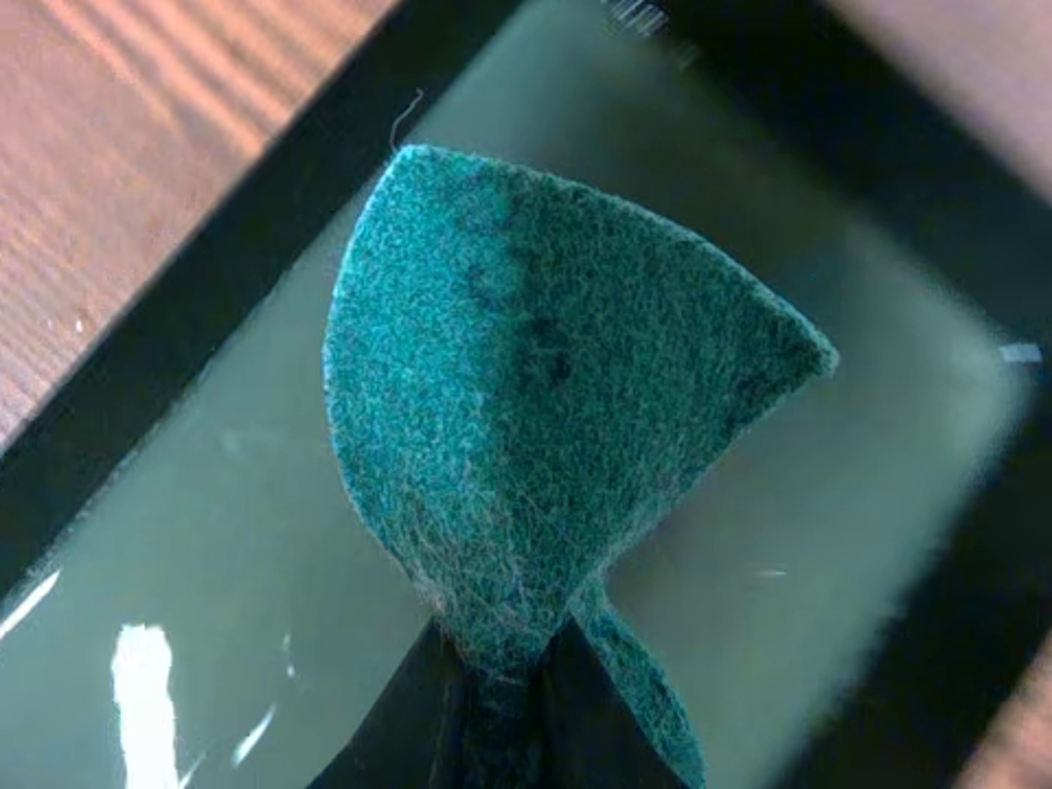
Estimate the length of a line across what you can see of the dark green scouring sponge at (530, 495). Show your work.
Real size ≈ 5.7 cm
Endpoints: (477, 666), (624, 200)
Size in the image = sqrt((624 - 477)^2 + (666 - 200)^2) = 489 px
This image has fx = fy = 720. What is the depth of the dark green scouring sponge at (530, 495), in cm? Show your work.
Distance = focal length * real size / size in the image = 720 * 5.7 / 489 = 8.4 cm
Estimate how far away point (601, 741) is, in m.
0.061
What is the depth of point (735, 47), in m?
0.171
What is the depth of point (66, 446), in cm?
14.6
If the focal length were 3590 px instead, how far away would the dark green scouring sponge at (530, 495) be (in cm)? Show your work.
Distance = focal length * real size / size in the image = 3590 * 5.7 / 489 = 41.8 cm
